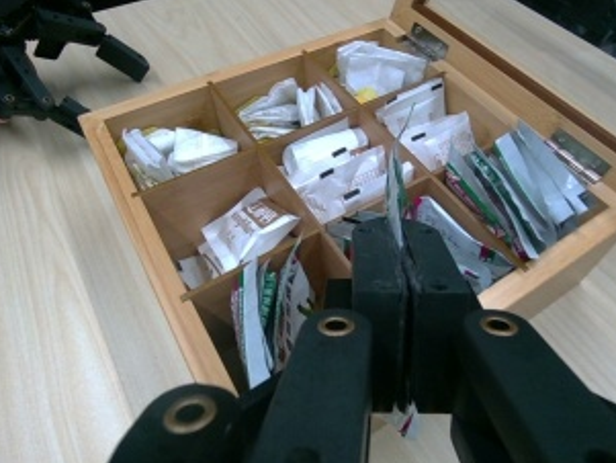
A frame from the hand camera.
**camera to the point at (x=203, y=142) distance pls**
~11.3 in

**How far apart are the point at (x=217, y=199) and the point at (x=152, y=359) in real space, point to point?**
~3.9 in

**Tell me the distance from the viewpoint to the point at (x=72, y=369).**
~10.3 in

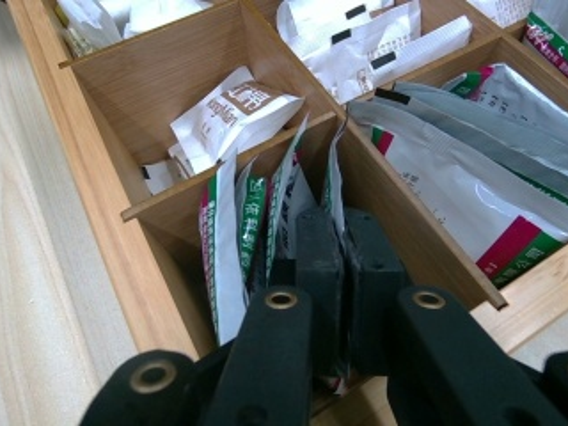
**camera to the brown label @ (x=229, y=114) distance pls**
~5.8 in

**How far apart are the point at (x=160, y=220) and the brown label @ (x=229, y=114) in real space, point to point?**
~2.1 in

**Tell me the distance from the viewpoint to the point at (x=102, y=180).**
~4.5 in

